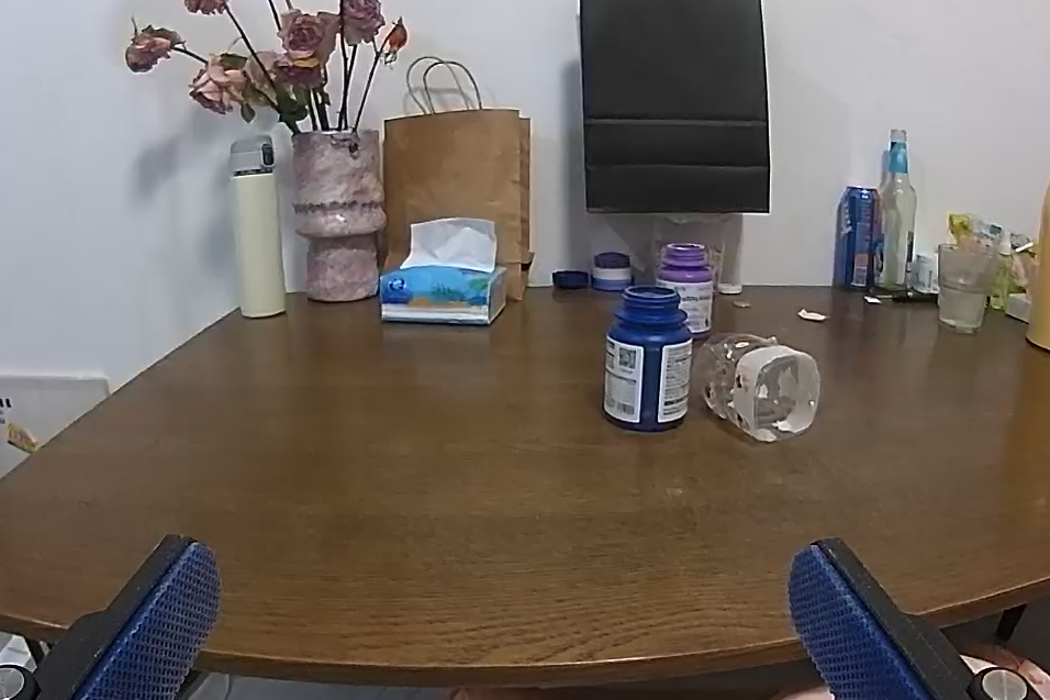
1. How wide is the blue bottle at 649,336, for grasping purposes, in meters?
About 0.062 meters
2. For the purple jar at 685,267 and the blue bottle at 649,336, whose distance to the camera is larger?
The purple jar
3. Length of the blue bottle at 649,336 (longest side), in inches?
About 4.1 inches
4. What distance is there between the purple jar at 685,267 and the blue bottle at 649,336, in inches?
About 10.3 inches
